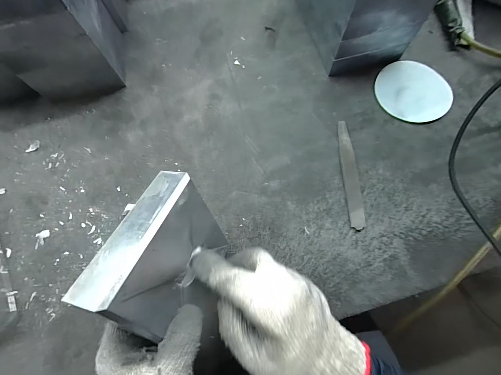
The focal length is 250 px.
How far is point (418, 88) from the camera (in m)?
0.40
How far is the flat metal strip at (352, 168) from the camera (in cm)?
35.8
